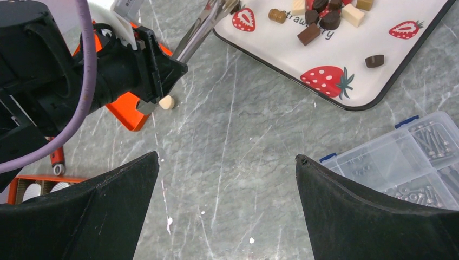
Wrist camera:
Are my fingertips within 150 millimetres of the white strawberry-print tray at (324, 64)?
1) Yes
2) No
2) No

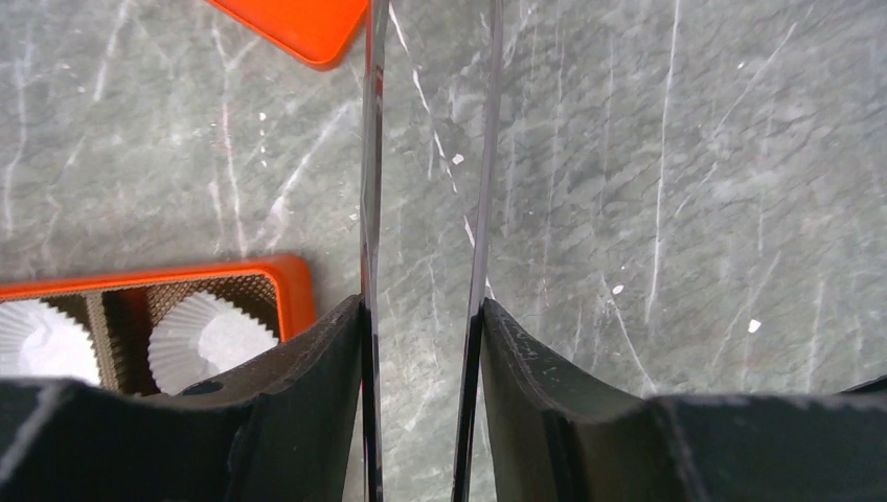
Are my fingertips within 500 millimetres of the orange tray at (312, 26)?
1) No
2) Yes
2) Yes

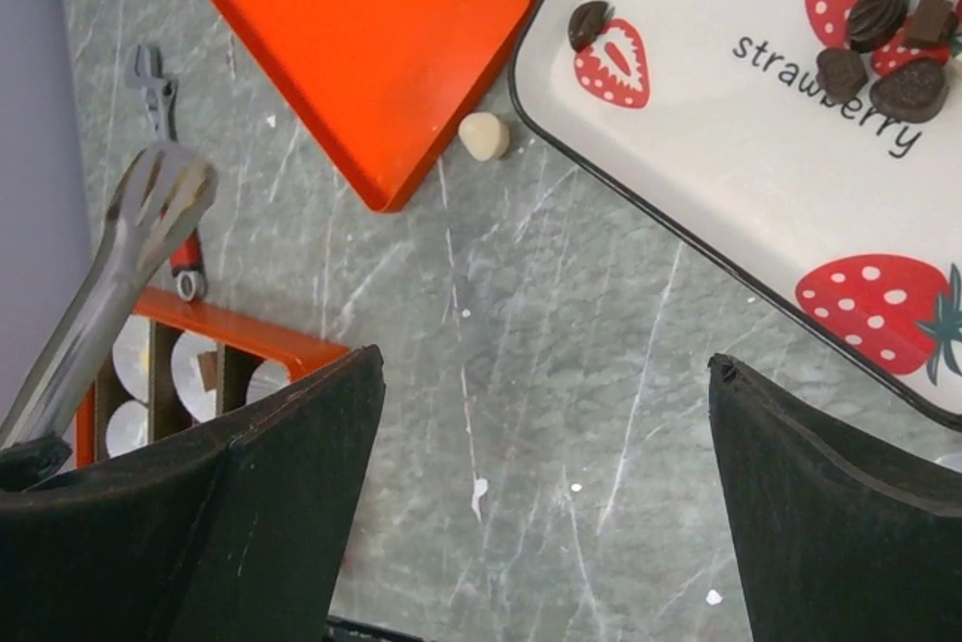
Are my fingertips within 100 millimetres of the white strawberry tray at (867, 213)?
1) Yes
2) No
2) No

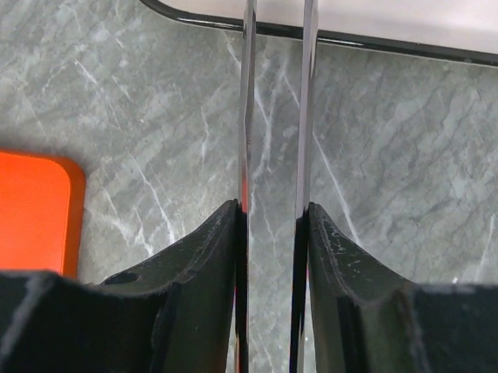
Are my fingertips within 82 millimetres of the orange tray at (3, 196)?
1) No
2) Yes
1) No

